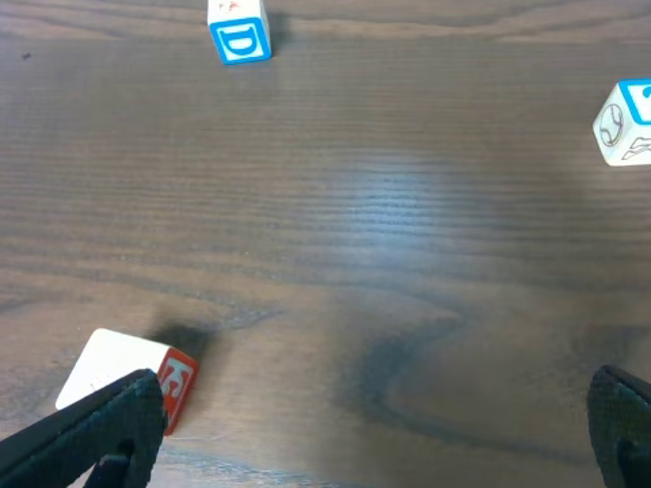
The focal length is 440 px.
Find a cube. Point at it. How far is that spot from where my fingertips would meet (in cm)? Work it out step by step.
Where the fingertips would meet: at (367, 403), depth ≈ 9.5 cm
Cube: at (646, 122), depth ≈ 19.9 cm
Forward = object depth - fingertip depth = 19.9 - 9.5 = 10.4 cm
Right of the fingertips ≈ 12.7 cm
Down from the fingertips ≈ -8.9 cm
Total distance = √(forward² + right² + down²) = √(10.4² + 12.7² + (-8.9)²) = 18.7 cm
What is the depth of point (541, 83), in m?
0.253
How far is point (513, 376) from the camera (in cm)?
17.8
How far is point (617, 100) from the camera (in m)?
0.211
